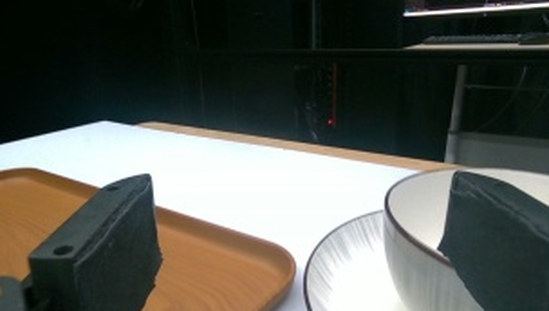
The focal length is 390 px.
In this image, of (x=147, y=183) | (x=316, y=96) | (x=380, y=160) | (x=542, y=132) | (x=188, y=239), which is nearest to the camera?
(x=147, y=183)

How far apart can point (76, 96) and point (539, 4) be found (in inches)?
65.45

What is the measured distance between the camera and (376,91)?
6.272 ft

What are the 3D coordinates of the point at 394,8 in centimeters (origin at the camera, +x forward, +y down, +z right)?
(187.2, -68.7, 56.0)

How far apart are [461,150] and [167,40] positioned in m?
1.297

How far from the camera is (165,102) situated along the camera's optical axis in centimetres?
168.8

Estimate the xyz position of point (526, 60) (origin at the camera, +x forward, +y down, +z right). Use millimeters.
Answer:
(1001, -237, 631)

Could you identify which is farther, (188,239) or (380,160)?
(380,160)

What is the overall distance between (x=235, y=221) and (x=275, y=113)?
4.549 ft

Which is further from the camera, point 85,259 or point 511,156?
point 511,156

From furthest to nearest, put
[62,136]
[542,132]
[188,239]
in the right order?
[542,132]
[62,136]
[188,239]

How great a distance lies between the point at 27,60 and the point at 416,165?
1213 mm

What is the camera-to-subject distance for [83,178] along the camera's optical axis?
0.441 meters

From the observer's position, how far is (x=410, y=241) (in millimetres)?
144

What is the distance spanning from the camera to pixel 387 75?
186.1 centimetres

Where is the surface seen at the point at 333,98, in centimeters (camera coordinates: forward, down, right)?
(217.9, -31.0, 32.0)

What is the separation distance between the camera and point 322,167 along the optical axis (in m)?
0.447

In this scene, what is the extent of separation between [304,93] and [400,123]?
53.9cm

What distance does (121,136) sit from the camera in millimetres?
617

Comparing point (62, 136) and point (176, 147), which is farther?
point (62, 136)

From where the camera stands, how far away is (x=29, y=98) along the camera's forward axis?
1.211m

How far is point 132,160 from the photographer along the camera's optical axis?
50.1 centimetres
